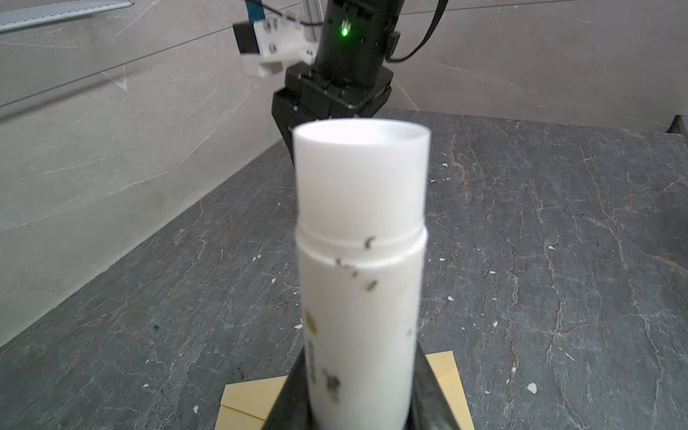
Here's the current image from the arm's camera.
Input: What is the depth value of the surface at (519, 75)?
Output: 547 mm.
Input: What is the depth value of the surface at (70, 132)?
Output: 422 mm.
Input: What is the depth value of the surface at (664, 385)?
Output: 223 mm.
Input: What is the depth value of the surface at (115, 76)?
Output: 445 mm.
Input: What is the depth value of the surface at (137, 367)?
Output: 339 mm.
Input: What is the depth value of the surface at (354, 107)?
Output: 223 mm.
